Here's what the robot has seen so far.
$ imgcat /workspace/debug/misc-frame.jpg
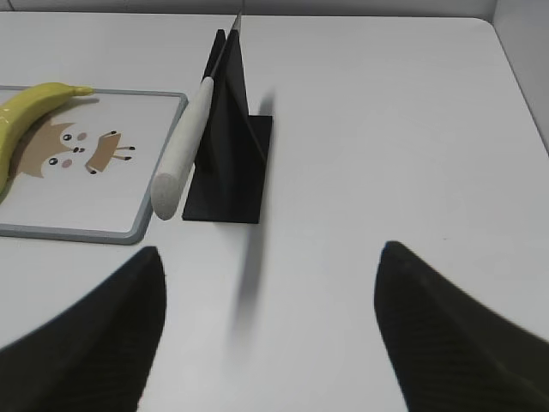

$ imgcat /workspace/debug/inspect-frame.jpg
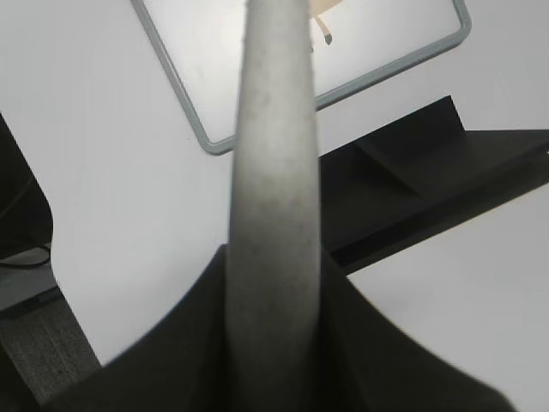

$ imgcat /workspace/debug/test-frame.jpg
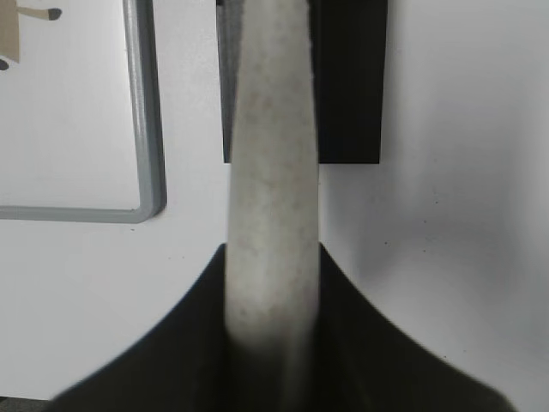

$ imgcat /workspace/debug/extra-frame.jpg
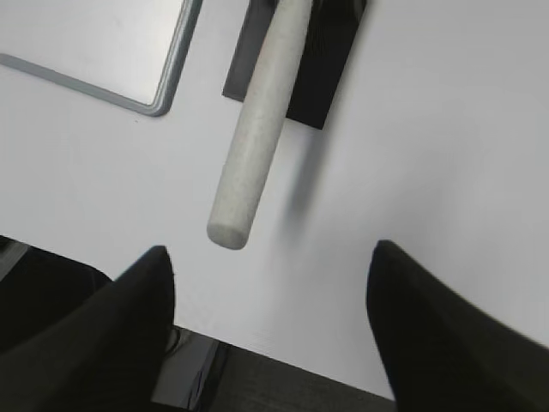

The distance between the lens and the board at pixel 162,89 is 299 millimetres.
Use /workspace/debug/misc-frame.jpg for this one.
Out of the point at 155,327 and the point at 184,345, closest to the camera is the point at 155,327.
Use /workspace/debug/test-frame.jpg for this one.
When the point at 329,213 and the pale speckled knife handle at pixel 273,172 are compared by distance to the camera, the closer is the pale speckled knife handle at pixel 273,172.
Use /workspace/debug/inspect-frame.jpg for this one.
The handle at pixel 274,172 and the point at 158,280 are 288 millimetres apart.
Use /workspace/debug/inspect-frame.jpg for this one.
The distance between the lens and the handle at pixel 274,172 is 76 millimetres.
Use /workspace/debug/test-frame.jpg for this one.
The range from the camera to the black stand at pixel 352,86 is 197 millimetres.
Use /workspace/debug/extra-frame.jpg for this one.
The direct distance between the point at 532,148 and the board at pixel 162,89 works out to 269 millimetres.
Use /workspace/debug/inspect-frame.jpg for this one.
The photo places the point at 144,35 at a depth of 313 millimetres.
